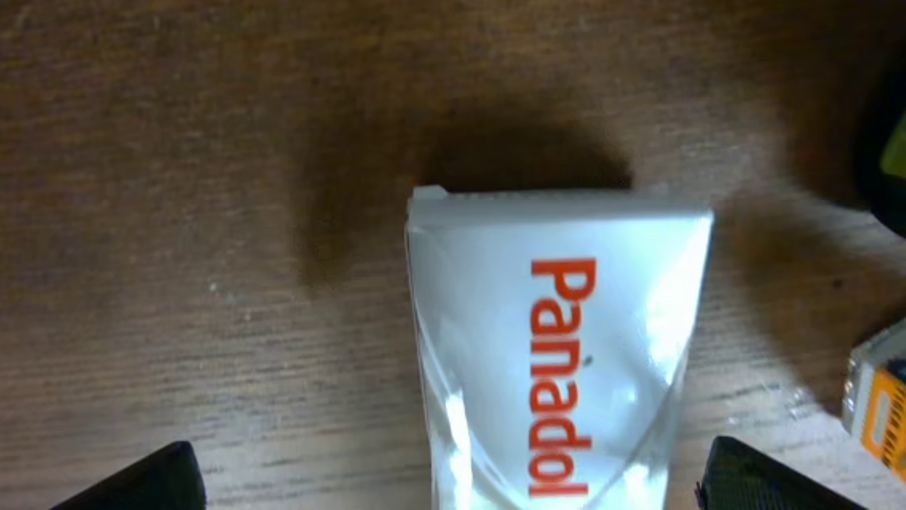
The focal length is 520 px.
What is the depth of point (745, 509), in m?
0.082
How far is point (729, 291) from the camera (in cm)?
11.8
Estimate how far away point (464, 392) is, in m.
0.095
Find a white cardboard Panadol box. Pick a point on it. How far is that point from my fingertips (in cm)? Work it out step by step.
Where the fingertips would meet: at (451, 467), depth ~ 9.5 cm
White cardboard Panadol box: at (556, 274), depth ~ 8.7 cm
Ahead = object depth - fingertip depth = 8.7 - 9.5 = -0.8 cm
Right of the fingertips ~ 1.8 cm
Down from the fingertips ~ -3.5 cm
Distance = sqrt(ahead**2 + right**2 + down**2) = sqrt((-0.8)**2 + 1.8**2 + (-3.5)**2) = 4.0 cm
